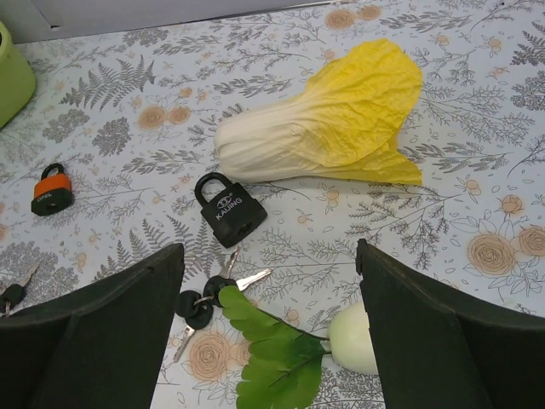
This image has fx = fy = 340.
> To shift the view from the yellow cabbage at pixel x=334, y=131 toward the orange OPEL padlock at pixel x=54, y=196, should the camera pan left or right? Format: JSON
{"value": "left"}
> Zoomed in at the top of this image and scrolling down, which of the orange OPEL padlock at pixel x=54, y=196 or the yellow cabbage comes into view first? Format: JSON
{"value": "the yellow cabbage"}
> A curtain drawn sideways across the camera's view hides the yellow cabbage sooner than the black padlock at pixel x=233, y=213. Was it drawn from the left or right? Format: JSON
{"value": "right"}
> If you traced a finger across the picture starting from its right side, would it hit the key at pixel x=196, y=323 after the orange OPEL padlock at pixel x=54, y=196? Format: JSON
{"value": "no"}
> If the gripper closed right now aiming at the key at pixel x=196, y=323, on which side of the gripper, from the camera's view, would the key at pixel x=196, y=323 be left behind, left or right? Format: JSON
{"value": "left"}
